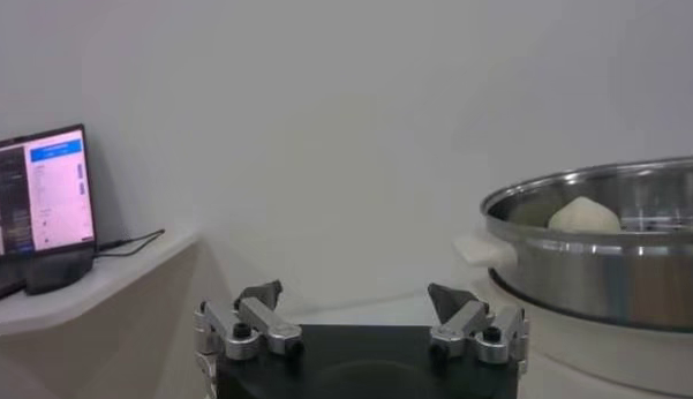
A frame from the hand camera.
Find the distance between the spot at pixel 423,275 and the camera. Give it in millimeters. Approx. 727 millimeters.
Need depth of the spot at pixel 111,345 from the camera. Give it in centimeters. Approx. 82.1 centimeters.
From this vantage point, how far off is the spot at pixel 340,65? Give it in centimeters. Approx. 67.7 centimeters.
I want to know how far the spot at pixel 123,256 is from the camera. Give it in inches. Approx. 25.0 inches.
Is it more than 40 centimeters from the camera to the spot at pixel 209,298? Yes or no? Yes.
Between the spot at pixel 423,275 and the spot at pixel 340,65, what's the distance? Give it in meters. Approx. 0.418 meters.
